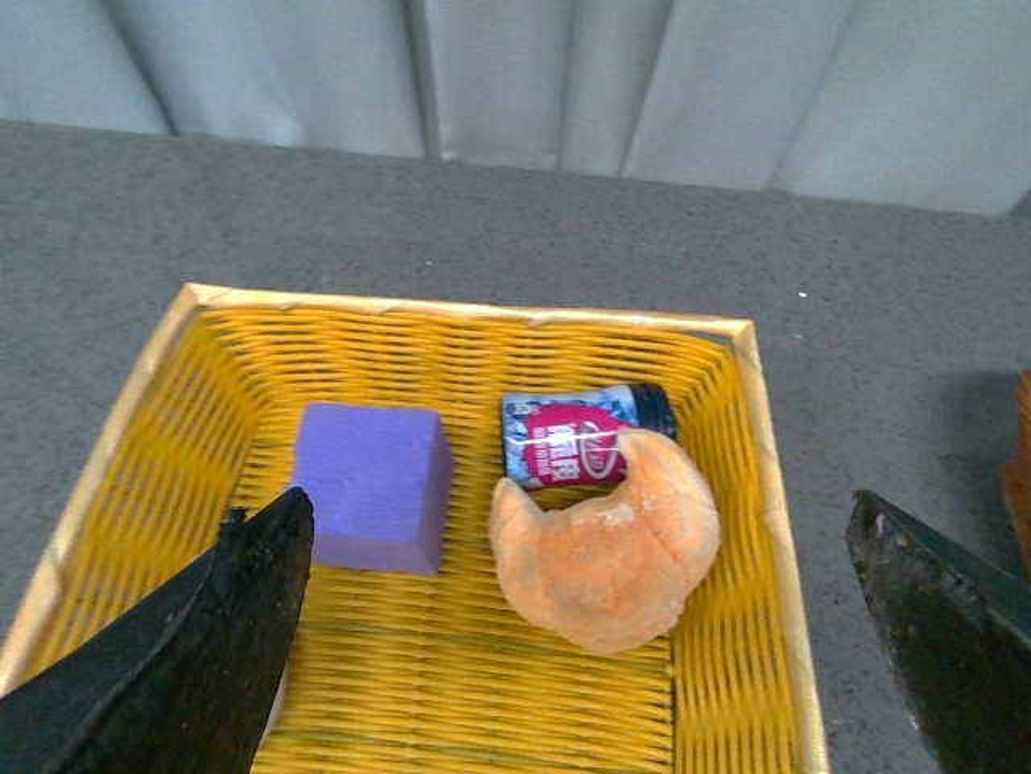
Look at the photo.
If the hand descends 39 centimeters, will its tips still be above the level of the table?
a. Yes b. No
b
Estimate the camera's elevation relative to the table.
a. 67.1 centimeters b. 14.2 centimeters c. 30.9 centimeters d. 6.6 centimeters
c
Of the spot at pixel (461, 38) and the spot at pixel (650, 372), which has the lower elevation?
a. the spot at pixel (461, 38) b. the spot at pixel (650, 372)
b
